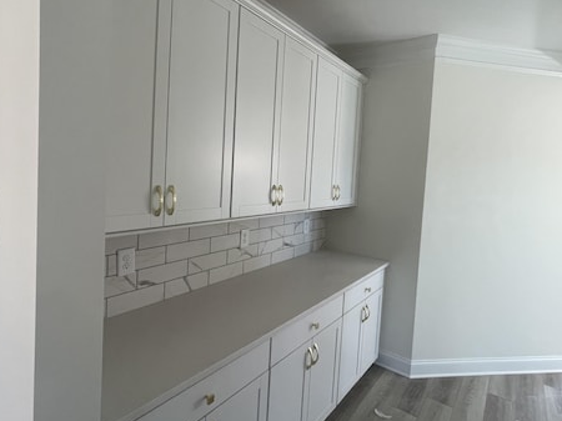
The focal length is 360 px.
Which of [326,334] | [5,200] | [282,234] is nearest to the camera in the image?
[5,200]

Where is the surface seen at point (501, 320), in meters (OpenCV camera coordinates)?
(1.74, 0.86, 2.86)

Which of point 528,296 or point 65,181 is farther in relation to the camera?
point 528,296

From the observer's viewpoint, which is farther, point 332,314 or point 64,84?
point 332,314

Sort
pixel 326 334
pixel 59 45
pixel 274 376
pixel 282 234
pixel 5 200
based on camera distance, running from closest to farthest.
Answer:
1. pixel 59 45
2. pixel 5 200
3. pixel 274 376
4. pixel 326 334
5. pixel 282 234

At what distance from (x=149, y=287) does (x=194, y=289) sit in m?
0.29

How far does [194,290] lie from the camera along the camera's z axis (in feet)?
6.39

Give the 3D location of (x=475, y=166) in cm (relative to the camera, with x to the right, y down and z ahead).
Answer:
(146, -33, 265)

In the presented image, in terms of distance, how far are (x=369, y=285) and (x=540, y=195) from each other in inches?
60.1

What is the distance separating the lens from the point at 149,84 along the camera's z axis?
1.20m

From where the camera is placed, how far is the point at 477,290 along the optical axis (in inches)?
110

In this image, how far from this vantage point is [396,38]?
2.54m

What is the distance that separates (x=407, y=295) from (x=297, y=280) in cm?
106

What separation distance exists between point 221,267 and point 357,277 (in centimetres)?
89

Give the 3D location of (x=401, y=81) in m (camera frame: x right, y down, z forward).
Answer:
(0.93, -0.99, 2.66)

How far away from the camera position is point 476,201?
2685 millimetres

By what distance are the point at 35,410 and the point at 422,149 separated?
2585mm

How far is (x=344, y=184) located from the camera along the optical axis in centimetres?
270

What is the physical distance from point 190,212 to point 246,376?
67 cm

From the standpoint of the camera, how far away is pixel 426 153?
2.60 m

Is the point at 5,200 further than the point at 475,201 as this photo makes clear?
No

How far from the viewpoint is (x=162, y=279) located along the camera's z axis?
1764mm

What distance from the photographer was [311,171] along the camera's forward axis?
2.24 m
